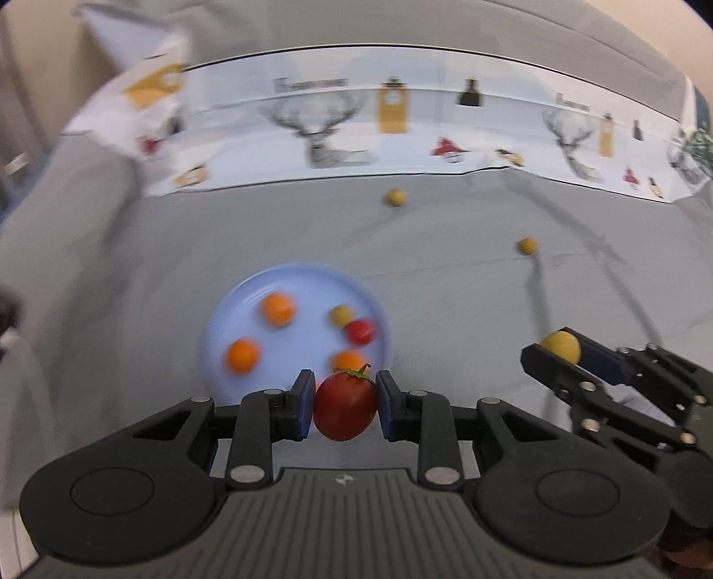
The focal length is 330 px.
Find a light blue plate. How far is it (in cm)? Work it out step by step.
Pixel: (310, 340)
Endpoints: (205, 344), (381, 309)
Span in pixels = √((381 - 205)² + (344 - 309)²) = 179 px
True span ≈ 19.5 cm
Depth = focal length × true span / span in pixels = 330 × 19.5 / 179 = 35.9 cm
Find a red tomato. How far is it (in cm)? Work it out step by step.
Pixel: (360, 332)
Endpoints: (347, 339), (374, 325)
Span in pixels = √((374 - 347)² + (339 - 325)²) = 30 px
True span ≈ 3.2 cm
Depth = focal length × true span / span in pixels = 330 × 3.2 / 30 = 35.2 cm
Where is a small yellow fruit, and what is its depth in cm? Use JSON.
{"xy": [342, 314], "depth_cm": 36.6}
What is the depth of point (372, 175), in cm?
53.1
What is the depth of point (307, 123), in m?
0.569
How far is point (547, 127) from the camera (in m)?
0.593
